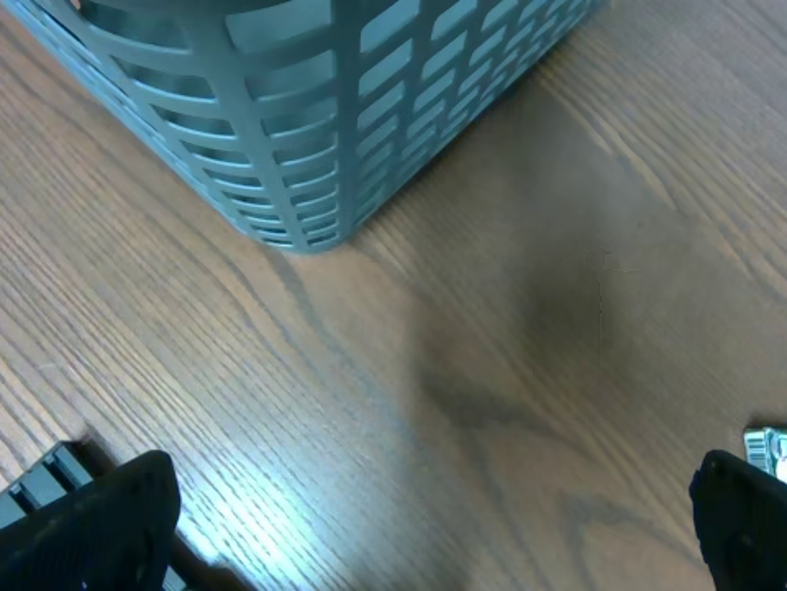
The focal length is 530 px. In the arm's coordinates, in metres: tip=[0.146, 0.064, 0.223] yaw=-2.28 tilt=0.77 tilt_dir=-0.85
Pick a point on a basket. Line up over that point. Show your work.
Basket: pixel (294, 99)
Going straight down, the gripper lands at: (377, 471)
Error right in the picture ~ -0.037 m
Error up in the picture ~ 0.108 m
Picture right, in the arm's axes = (cos(yaw), sin(yaw)) = (cos(-2.28), sin(-2.28)) = (-0.651, -0.759)
Picture up, in the arm's axes = (-sin(yaw), cos(yaw)) = (0.759, -0.651)
Move = error right * picture right + error up * picture up = -0.037 * (-0.651, -0.759) + 0.108 * (0.759, -0.651) = (0.106, -0.042) m
Goal = tip + move = (0.146, 0.064) + (0.106, -0.042) = (0.252, 0.022) m
Length of the move = sqrt(0.106**2 + (-0.042)**2) = 0.114 m
Lined up before the move (within 0.02 m)? 0.114 >= 0.02, so no
